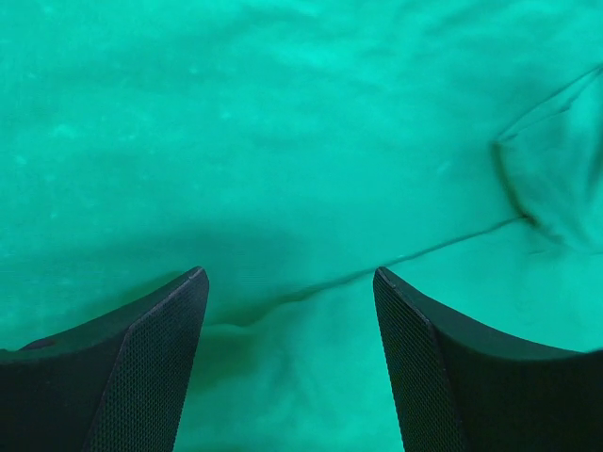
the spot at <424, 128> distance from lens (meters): 0.214
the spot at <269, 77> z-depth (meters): 0.171
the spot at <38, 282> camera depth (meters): 0.132
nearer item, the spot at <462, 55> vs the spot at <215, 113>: spot at <215, 113>
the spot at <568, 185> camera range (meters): 0.277
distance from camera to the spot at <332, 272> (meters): 0.187
